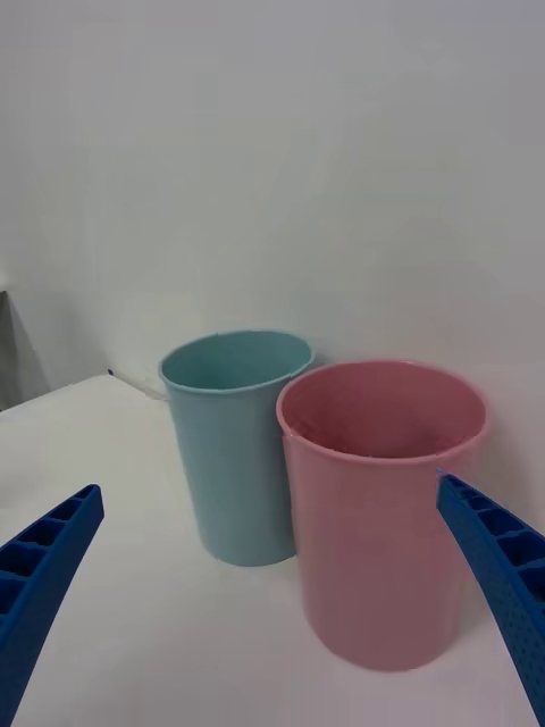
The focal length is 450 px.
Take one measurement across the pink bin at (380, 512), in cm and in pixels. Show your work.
Physical size ≈ 26.6 cm
Edge pixels: (374, 360), (418, 667)
Size in the image = √((418 − 374)² + (667 − 360)²) = 310 px
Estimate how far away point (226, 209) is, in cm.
55.6
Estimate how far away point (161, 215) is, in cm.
66.4
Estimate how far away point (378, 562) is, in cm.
32.4
